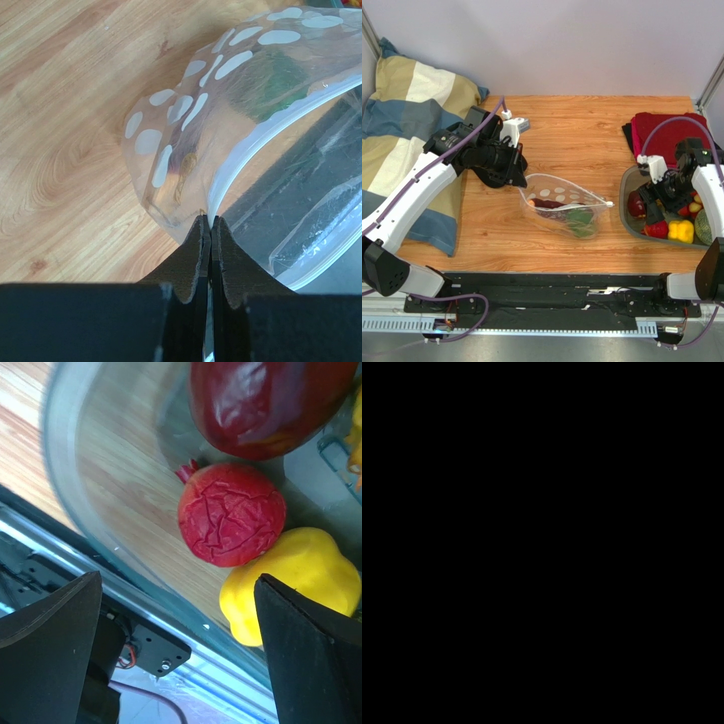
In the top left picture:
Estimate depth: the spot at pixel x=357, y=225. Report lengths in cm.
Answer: Close to 17.9 cm.
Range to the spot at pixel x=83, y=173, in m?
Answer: Depth: 0.351 m.
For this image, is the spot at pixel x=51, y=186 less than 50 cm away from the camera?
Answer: yes
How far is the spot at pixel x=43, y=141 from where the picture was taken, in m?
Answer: Roughly 0.329 m.
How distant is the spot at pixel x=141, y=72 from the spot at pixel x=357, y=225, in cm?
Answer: Close to 26.2 cm.
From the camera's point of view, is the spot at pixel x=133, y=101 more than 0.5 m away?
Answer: no
